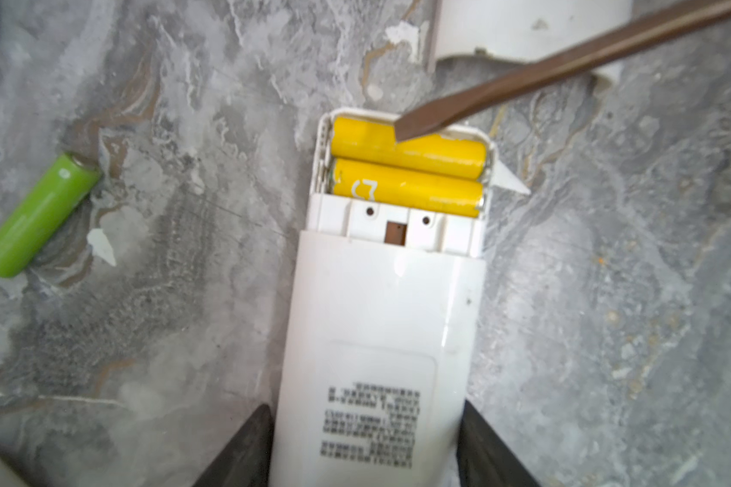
Moving straight along its axis, the tool tip reaches the level of the green battery at (67, 181) after 0.026 m.
Pointing the fingers straight at the green battery at (67, 181) calls for a shift of 0.087 m left and 0.067 m up.
